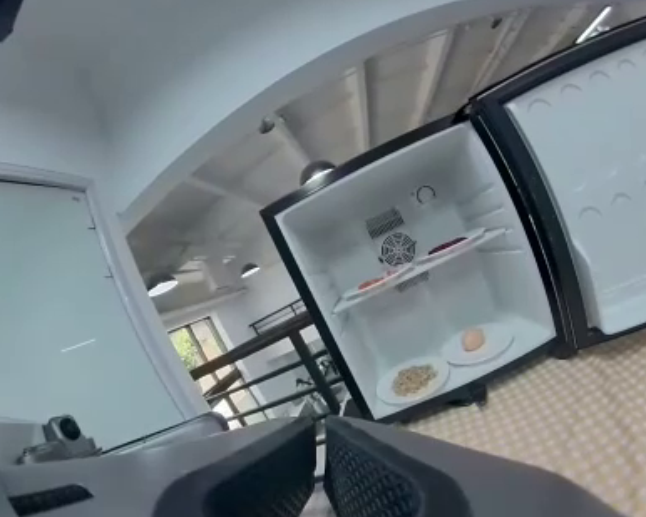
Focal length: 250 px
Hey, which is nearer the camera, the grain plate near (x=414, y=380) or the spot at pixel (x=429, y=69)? Looks like the grain plate near (x=414, y=380).
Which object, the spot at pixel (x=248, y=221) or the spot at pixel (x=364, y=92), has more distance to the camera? Looks like the spot at pixel (x=248, y=221).
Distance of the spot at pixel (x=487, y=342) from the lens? About 0.44 m from the camera.
